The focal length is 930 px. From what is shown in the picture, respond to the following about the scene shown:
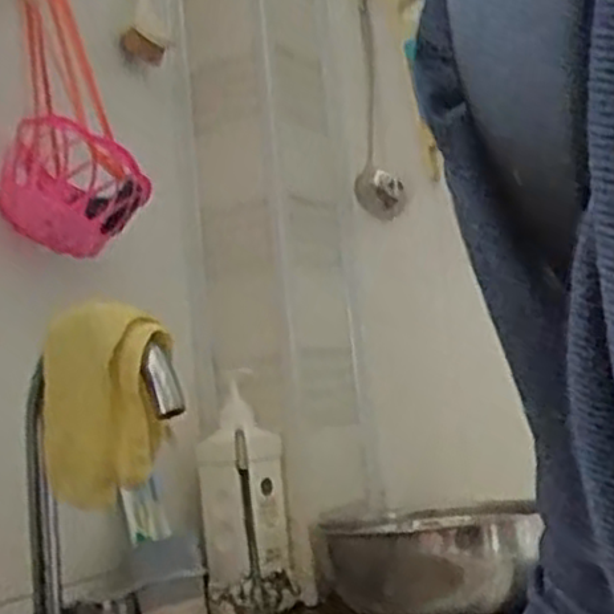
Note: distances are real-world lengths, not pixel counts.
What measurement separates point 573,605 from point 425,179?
1007 mm

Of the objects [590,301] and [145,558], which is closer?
[590,301]

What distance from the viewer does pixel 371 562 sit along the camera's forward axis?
1.040m

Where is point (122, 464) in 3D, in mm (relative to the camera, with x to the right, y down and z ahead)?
(-141, 121, 730)

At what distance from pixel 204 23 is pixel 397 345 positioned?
60.2cm

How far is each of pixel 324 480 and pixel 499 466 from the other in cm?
26.3

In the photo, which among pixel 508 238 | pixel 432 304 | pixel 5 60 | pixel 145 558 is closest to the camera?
pixel 508 238

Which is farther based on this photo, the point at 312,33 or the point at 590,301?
the point at 312,33

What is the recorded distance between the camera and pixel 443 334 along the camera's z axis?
133.0 cm

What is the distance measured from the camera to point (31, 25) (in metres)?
1.181

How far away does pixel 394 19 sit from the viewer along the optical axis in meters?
1.345

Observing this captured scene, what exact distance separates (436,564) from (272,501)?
0.240m

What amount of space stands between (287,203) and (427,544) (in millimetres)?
490

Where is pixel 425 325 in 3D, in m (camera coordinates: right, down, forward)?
(0.168, 0.026, 1.324)

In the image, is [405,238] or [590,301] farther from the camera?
[405,238]

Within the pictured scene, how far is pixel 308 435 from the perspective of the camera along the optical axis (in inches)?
48.29

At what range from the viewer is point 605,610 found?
0.350 metres

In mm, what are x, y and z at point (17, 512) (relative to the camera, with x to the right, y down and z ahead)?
(-316, 224, 1046)

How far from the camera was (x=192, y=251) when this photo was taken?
1326 mm

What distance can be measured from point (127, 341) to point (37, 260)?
40.4 cm

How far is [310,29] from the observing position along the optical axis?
4.562 feet

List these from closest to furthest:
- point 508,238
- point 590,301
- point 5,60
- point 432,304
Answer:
point 590,301 < point 508,238 < point 5,60 < point 432,304

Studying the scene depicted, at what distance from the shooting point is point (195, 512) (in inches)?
44.18
